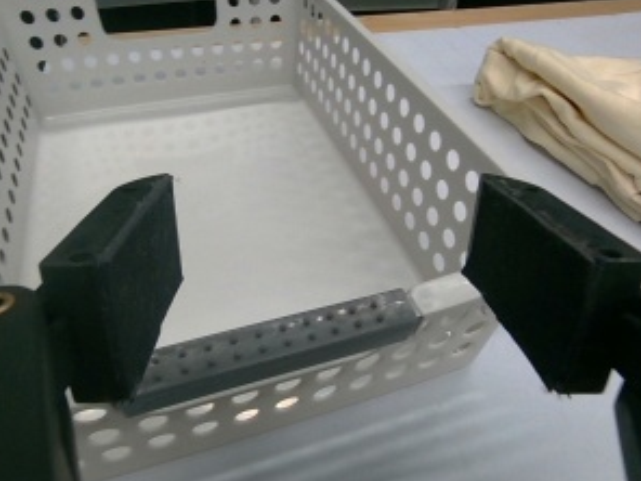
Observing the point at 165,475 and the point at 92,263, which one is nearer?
the point at 92,263

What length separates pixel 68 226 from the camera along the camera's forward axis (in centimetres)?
25.1

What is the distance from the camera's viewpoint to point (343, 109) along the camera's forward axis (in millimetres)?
294

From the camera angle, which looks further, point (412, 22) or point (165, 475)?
point (412, 22)

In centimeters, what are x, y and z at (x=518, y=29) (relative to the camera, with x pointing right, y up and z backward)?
(20.8, 22.2, -49.9)

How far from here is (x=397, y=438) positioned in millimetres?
184

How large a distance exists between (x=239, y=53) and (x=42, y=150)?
0.152 metres

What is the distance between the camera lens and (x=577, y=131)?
0.301m

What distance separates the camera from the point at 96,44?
30.7 centimetres

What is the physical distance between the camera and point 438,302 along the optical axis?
0.130m

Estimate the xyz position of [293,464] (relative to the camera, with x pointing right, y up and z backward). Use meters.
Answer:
(-0.010, -0.083, -0.174)

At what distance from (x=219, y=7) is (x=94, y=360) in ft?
1.005

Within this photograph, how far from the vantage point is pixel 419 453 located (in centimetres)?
18.1

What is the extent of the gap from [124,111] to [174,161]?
7.1cm

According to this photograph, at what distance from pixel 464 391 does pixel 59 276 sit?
0.573 ft

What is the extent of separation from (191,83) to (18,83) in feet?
0.369

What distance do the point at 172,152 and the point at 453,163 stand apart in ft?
0.615

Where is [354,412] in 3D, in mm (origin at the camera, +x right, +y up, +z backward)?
(13, -69, -190)

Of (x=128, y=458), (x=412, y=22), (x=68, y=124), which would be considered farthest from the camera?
(x=412, y=22)

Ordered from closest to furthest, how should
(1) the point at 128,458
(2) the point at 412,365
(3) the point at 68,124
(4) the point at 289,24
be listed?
(1) the point at 128,458
(2) the point at 412,365
(3) the point at 68,124
(4) the point at 289,24

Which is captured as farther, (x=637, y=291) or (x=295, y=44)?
(x=295, y=44)

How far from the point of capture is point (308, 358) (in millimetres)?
122

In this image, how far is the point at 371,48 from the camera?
249mm
